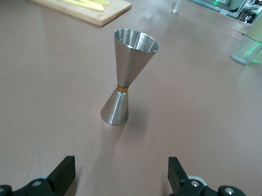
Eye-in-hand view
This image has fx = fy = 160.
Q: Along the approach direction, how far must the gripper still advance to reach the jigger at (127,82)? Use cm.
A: 2.1 centimeters in the pointing direction.
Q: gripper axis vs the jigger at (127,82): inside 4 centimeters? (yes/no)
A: No
